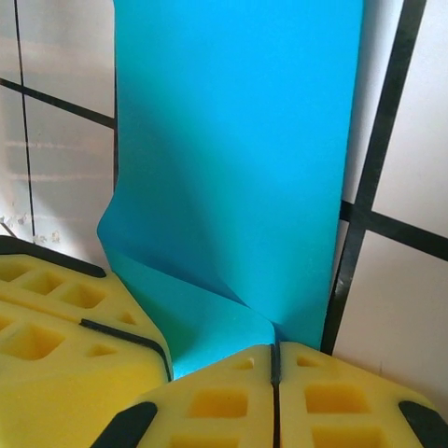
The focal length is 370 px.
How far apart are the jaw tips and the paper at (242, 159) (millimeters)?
52 millimeters

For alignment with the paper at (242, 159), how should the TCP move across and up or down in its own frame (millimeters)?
left by 9 millimeters / up by 46 millimeters

